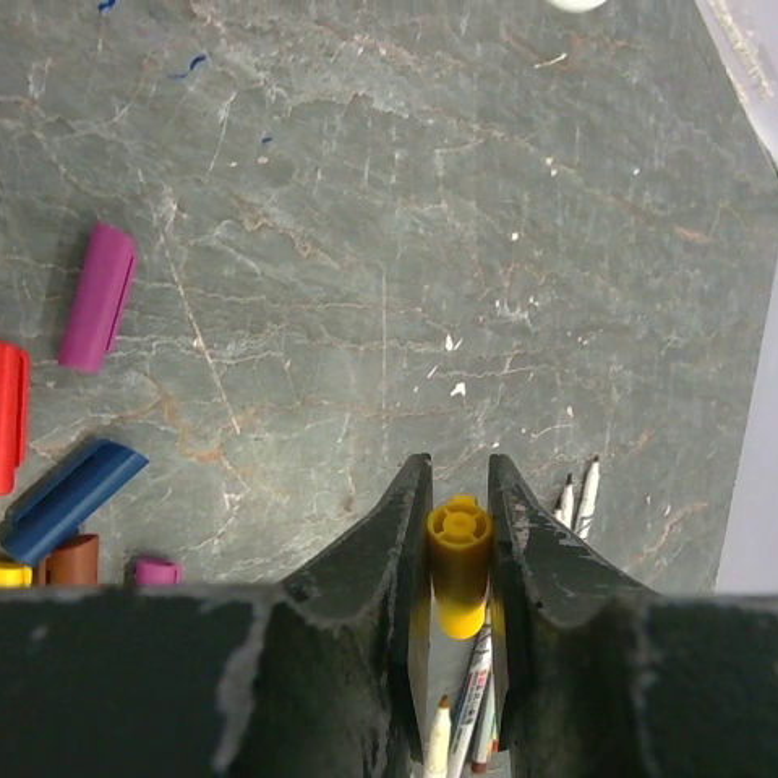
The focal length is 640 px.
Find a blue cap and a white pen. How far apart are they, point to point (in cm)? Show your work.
Blue cap: at (91, 477), depth: about 18.3 cm
White pen: at (440, 754), depth: about 34.0 cm
Difference across the image: about 19.6 cm
Depth difference = 34.0 - 18.3 = 15.7 cm
Straight-line distance = sqrt(difference across the image^2 + depth difference^2) = sqrt(19.6^2 + 15.7^2) = 25.1 cm
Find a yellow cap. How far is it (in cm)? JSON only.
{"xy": [457, 525], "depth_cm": 12.0}
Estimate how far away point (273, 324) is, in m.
0.234
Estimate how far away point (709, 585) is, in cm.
67.0
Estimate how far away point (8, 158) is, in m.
0.167
